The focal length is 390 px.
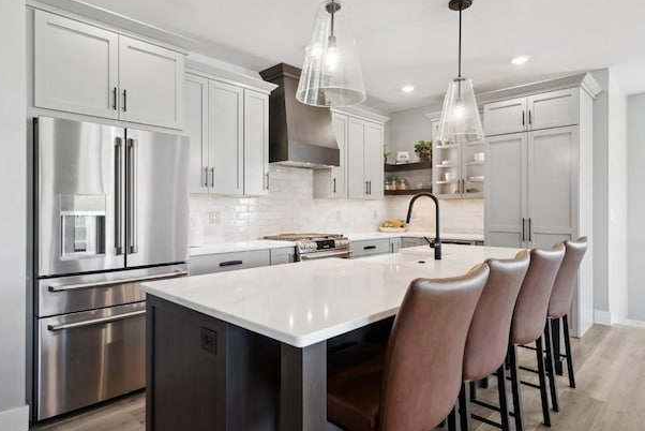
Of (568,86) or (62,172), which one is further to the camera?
(568,86)

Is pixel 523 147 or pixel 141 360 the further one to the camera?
pixel 523 147

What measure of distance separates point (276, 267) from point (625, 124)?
4978 mm

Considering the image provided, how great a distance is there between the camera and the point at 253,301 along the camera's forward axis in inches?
54.5

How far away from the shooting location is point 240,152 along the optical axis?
370cm

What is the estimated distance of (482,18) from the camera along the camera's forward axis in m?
2.97

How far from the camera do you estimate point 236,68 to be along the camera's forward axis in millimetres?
4011

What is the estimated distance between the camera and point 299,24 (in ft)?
10.2

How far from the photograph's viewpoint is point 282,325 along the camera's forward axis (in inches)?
43.2

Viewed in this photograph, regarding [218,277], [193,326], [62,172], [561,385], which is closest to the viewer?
[193,326]

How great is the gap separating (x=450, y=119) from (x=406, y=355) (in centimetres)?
197

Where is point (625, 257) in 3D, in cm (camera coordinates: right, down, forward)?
(373, 52, 481)

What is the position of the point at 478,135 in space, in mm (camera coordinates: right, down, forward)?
(1091, -558, 2742)

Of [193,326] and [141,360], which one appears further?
[141,360]

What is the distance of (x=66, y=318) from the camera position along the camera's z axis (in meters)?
2.36

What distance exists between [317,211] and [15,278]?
3235 mm

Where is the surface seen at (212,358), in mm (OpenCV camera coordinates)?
(-377, 491, 1361)

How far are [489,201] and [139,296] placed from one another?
358 cm

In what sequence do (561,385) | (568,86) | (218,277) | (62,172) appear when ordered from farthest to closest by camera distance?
(568,86), (561,385), (62,172), (218,277)

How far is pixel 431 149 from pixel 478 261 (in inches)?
121

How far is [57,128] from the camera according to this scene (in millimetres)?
2316

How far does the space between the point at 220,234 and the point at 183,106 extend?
4.37 feet

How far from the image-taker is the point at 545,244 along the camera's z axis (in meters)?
3.94
